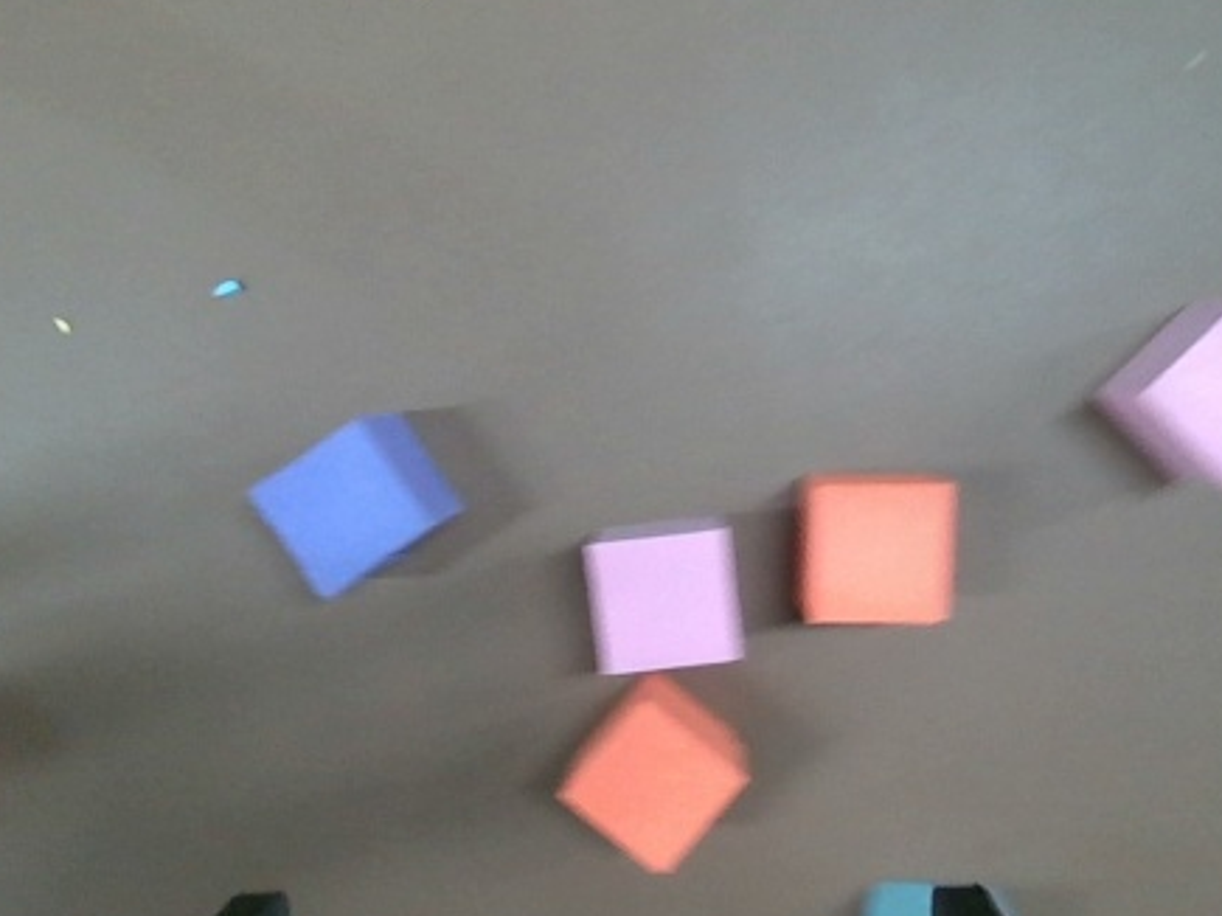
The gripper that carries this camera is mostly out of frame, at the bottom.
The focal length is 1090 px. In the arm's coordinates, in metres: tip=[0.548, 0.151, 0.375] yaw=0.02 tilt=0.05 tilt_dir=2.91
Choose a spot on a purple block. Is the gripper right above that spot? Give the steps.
Purple block: pixel (658, 580)
Going straight down, the gripper lands at: (692, 567)
Error right in the image ≈ -0.015 m
Error up in the image ≈ -0.005 m
Image right, in the arm's axes = (cos(yaw), sin(yaw)) = (cos(0.02), sin(0.02)) = (1.000, 0.020)
Image up, in the arm's axes = (-sin(yaw), cos(yaw)) = (-0.020, 1.000)
Move = error right × image right + error up × image up = -0.015 × (1.000, 0.020) + (-0.005) × (-0.020, 1.000) = (-0.015, -0.005) m
Target = tip + move = (0.548, 0.151) + (-0.015, -0.005) = (0.533, 0.146) m
Distance to move = √((-0.015)² + (-0.005)²) = 0.016 m
Lined up (within 0.02 m)? 0.016 < 0.02, so yes
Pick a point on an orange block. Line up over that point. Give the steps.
Orange block: pixel (664, 762)
Going straight down, the gripper lands at: (692, 567)
Error right in the image ≈ -0.015 m
Error up in the image ≈ -0.090 m
Image right, in the arm's axes = (cos(yaw), sin(yaw)) = (cos(0.02), sin(0.02)) = (1.000, 0.020)
Image up, in the arm's axes = (-sin(yaw), cos(yaw)) = (-0.020, 1.000)
Move = error right × image right + error up × image up = -0.015 × (1.000, 0.020) + (-0.090) × (-0.020, 1.000) = (-0.013, -0.090) m
Target = tip + move = (0.548, 0.151) + (-0.013, -0.090) = (0.535, 0.061) m
Distance to move = √((-0.013)² + (-0.090)²) = 0.091 m
Lined up already (within 0.02 m)? 0.091 ≥ 0.02, so no
